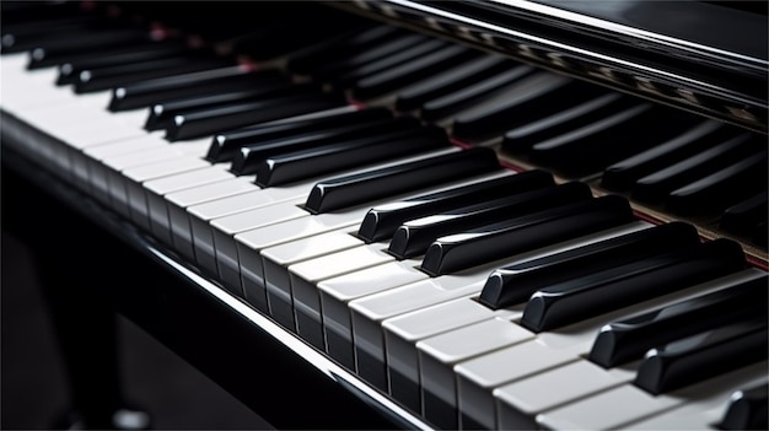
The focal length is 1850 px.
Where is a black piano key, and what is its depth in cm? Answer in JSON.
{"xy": [629, 284], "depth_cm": 74.8}
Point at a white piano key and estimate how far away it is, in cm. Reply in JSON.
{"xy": [279, 216], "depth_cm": 87.1}
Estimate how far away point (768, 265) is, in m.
0.78
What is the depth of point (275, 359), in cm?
85.2
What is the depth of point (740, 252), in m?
0.78
